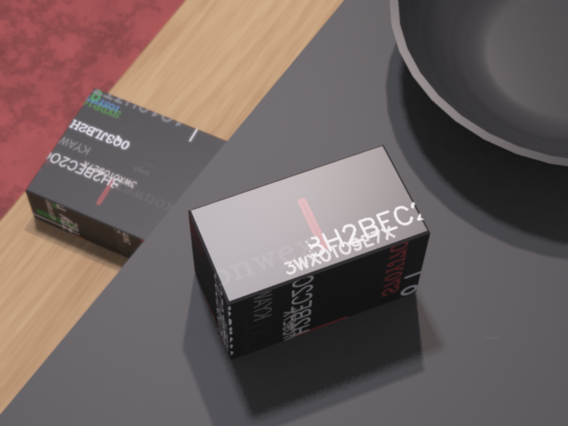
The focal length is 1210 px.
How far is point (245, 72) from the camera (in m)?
0.879
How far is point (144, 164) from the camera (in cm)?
79.4
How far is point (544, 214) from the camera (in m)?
0.422
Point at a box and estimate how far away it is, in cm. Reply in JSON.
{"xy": [307, 250], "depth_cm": 36.6}
